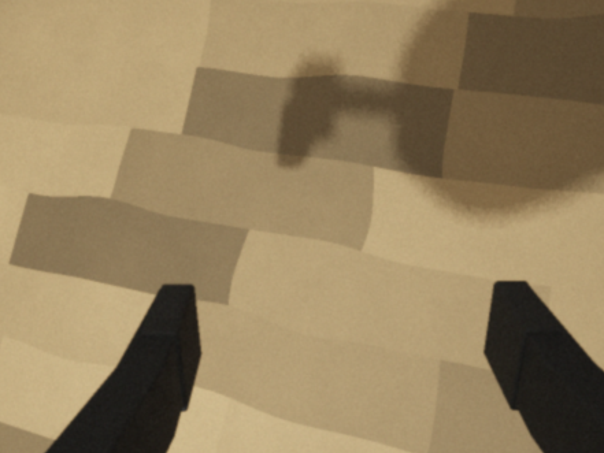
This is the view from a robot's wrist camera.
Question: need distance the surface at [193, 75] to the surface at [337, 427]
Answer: Around 17.6 centimeters.

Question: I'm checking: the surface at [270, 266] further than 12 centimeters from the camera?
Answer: yep

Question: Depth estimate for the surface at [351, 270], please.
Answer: Around 23.5 centimeters.

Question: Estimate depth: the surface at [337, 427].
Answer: The depth is 22.7 centimeters.

